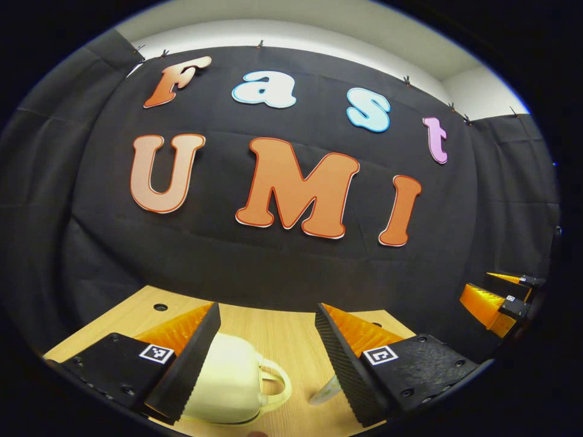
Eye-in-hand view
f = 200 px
Point (414, 302) has a depth from the camera of 0.84m.
The image puts point (360, 347) at a depth of 0.09m.
Point (311, 299) is at a depth of 0.75m.
